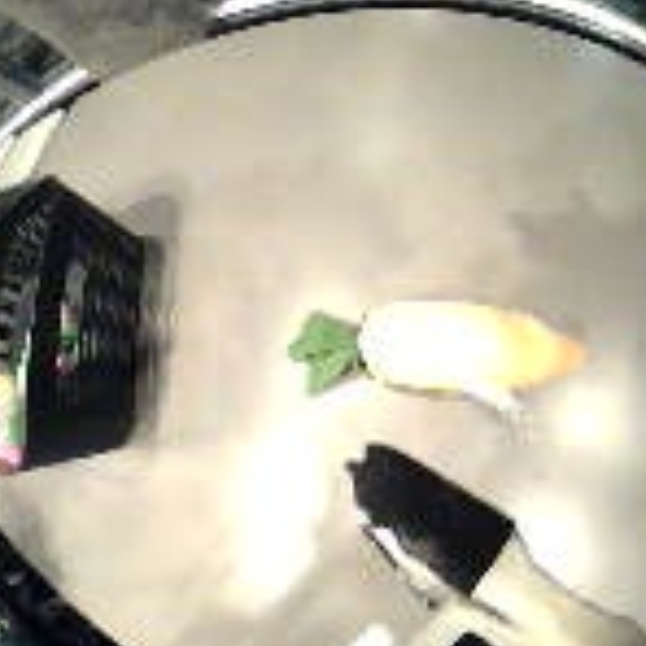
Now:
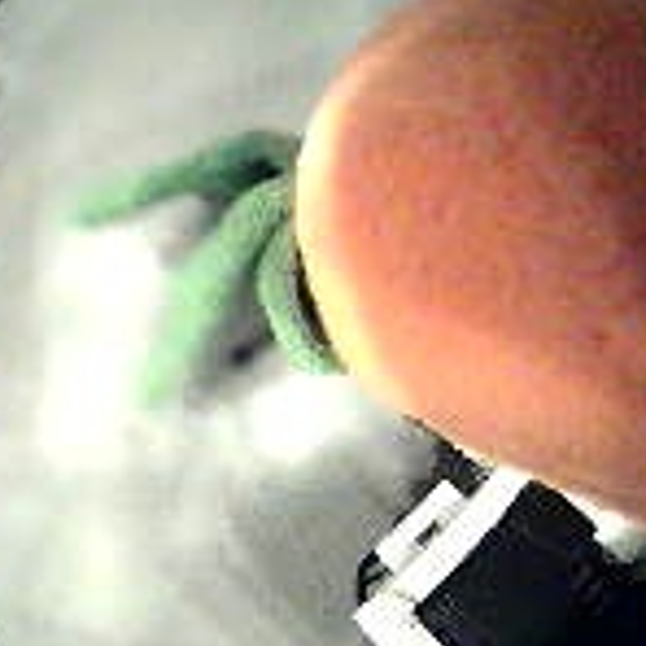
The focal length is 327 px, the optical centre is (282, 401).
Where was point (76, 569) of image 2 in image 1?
[270, 511]
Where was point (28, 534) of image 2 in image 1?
[229, 499]
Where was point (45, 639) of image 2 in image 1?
[205, 586]
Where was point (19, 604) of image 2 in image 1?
[186, 562]
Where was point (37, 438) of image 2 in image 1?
[258, 438]
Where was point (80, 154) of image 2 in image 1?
[289, 299]
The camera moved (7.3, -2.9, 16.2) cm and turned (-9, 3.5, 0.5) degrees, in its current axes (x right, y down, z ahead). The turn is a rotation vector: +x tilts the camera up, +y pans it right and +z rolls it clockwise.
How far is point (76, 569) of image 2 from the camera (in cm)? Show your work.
Same point in image 1: (270, 511)
Lens distortion: too large to triangulate
Depth ≈ 13.2 cm
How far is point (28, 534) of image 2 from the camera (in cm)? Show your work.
Same point in image 1: (229, 499)
Lens distortion: too large to triangulate
Depth ≈ 14.5 cm
